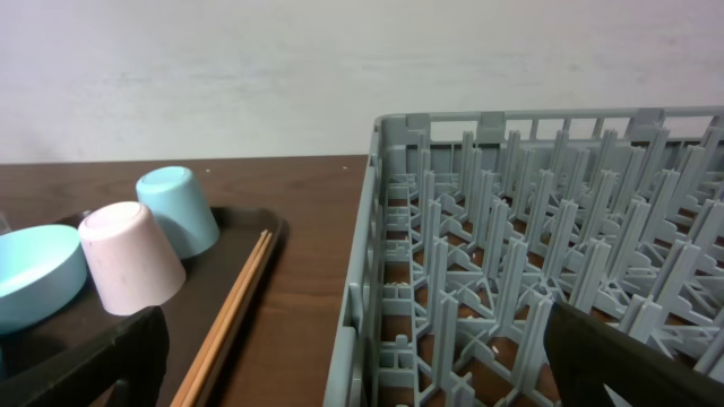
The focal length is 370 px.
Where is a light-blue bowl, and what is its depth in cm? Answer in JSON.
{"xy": [53, 243], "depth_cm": 38.2}
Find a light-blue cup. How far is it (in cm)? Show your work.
Pixel: (170, 192)
Edges: (157, 170), (199, 253)
Size in pixels = sqrt((199 - 157)^2 + (253 - 170)^2) = 93 px
Physical size ≈ 9.9 cm
Depth = focal length * physical size / size in pixels = 370 * 9.9 / 93 = 39.4 cm
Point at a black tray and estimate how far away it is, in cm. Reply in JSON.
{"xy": [82, 320], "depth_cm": 32.6}
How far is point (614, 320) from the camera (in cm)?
28.7
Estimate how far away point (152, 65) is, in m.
0.575
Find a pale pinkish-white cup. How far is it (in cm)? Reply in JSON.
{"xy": [134, 265], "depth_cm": 31.4}
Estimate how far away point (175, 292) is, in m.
0.350
